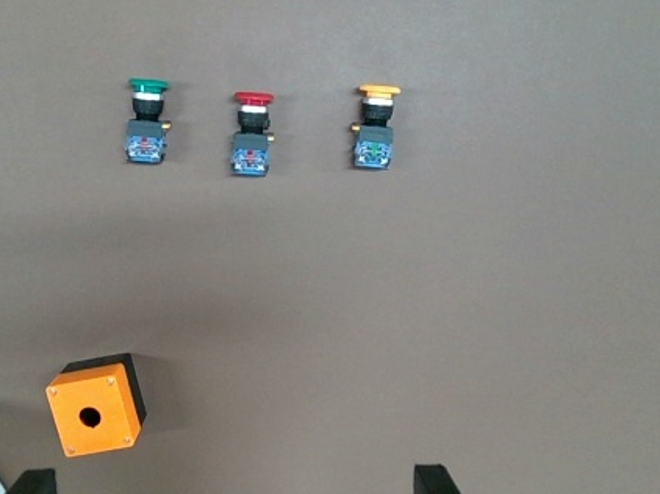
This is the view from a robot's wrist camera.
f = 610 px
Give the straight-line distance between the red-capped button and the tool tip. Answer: 44.8 cm.
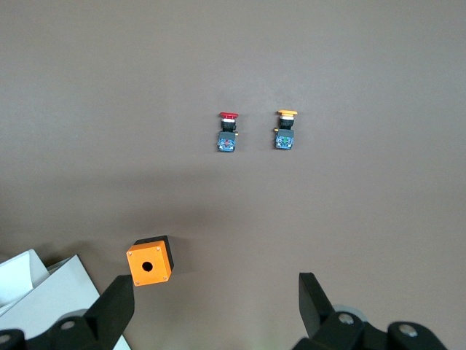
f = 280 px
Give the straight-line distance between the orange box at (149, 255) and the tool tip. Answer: 44.8 cm.
